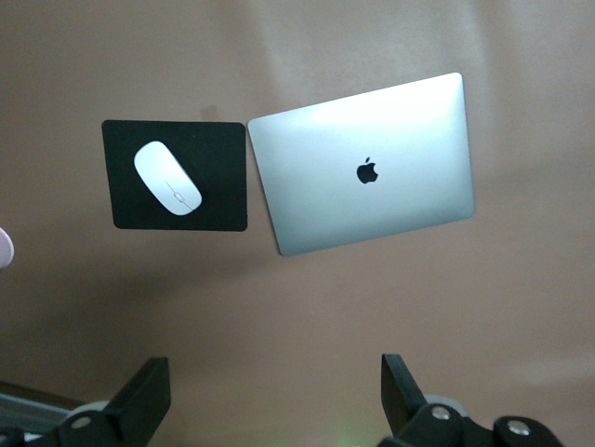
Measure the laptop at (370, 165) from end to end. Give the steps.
True size ≈ 30.4 cm
Edges: (264, 190), (468, 143)
Size in pixels = √((468 − 264)² + (190 − 143)²) = 209 px
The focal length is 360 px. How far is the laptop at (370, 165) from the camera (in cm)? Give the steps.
Distance = focal length × true size ÷ size in pixels = 360 × 30.4 ÷ 209 = 52.4 cm
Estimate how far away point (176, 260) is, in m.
0.570
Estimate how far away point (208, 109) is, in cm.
50.7
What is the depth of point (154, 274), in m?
0.577
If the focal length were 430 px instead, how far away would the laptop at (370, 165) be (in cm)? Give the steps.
Distance = focal length × true size ÷ size in pixels = 430 × 30.4 ÷ 209 = 62.5 cm
